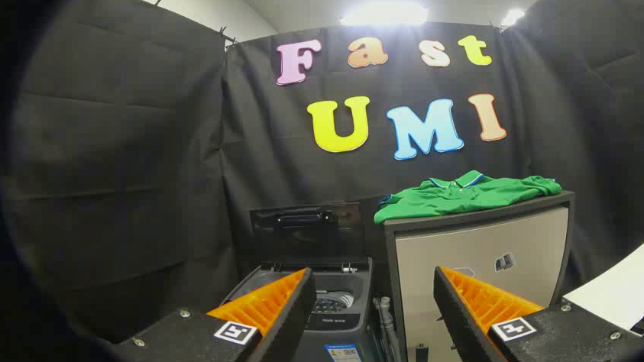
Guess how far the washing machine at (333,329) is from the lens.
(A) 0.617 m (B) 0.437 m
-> B
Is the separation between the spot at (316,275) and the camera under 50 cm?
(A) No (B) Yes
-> A
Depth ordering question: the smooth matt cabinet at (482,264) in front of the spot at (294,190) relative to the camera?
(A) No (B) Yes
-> B
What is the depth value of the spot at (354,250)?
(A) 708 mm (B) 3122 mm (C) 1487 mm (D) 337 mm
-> A
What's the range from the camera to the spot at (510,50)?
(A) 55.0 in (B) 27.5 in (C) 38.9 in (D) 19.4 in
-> C
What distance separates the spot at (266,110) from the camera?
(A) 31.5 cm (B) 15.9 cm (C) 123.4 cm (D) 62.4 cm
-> C
